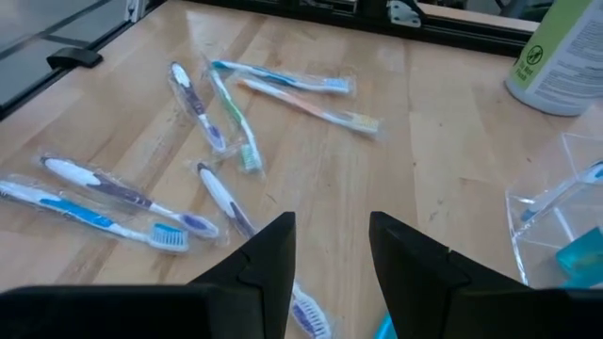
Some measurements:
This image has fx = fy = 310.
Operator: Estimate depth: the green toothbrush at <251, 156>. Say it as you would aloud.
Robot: Twenty-nine centimetres.
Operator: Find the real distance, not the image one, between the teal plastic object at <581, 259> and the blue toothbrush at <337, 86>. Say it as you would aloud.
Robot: Twenty-nine centimetres.
